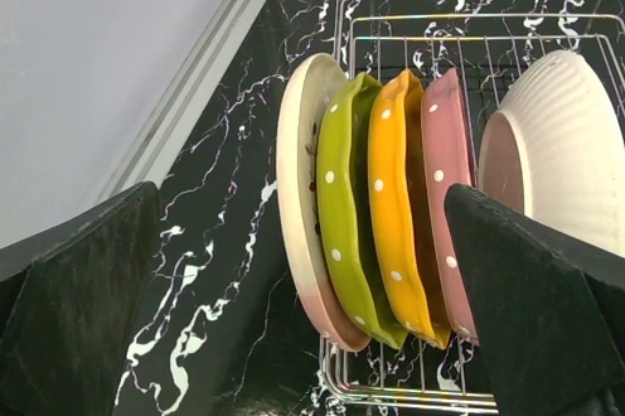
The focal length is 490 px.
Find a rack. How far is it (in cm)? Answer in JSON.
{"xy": [489, 30], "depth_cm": 58.8}
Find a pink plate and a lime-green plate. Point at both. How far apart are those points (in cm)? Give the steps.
Pink plate: at (444, 109), depth ≈ 29.7 cm
Lime-green plate: at (343, 194), depth ≈ 27.5 cm
Offset across the image ≈ 7.9 cm
Depth offset = 29.7 − 27.5 = 2.2 cm
Total distance = √(offset across the image² + depth offset²) = √(7.9² + 2.2²) = 8.2 cm
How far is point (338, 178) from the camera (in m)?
0.277
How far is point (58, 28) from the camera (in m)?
0.448
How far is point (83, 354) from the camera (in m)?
0.099
